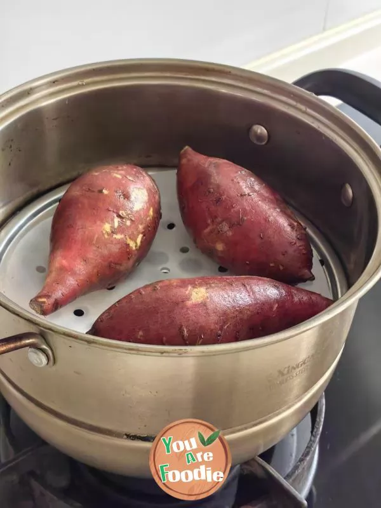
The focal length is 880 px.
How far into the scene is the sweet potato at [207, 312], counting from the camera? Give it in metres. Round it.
Around 0.59 metres.
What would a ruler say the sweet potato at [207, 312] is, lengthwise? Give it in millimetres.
Looks like 160 millimetres.
